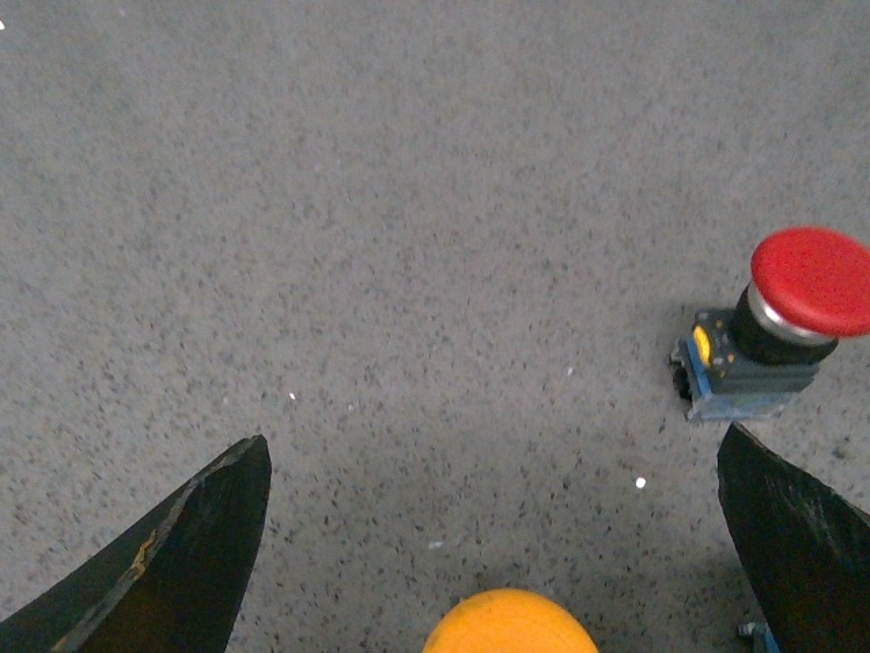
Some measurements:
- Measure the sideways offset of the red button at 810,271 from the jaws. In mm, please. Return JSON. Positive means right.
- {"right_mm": 99}
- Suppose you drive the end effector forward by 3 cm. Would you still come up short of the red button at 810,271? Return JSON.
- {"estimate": true}
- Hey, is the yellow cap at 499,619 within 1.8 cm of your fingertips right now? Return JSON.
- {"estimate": false}
